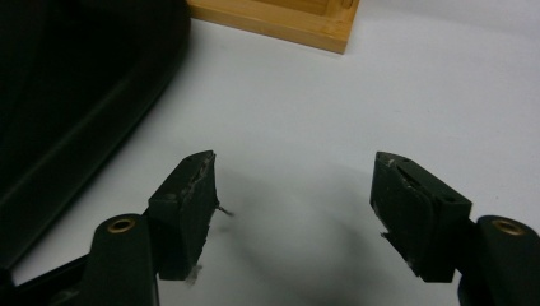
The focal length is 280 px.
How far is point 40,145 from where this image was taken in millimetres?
98

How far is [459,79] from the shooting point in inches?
6.40

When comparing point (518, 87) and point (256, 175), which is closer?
point (256, 175)

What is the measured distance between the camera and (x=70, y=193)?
106 mm

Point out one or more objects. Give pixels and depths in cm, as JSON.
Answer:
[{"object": "sandal", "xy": [70, 101], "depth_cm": 11.1}]

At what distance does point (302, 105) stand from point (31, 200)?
4.73 inches

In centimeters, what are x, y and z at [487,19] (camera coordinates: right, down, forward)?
(15.6, -9.5, 19.7)

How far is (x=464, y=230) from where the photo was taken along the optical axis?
65 millimetres

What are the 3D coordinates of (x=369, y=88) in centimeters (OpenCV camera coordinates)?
(5.7, -3.6, 15.6)

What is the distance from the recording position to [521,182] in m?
0.127

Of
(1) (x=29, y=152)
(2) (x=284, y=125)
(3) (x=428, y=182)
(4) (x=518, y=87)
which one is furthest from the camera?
(4) (x=518, y=87)

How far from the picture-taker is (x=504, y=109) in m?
0.151

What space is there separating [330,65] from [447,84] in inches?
2.70

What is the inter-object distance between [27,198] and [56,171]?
12 millimetres

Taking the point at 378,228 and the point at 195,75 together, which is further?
the point at 195,75

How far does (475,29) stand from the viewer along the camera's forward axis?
190 millimetres

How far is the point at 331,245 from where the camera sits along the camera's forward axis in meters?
0.110

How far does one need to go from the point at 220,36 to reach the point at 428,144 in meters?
0.137
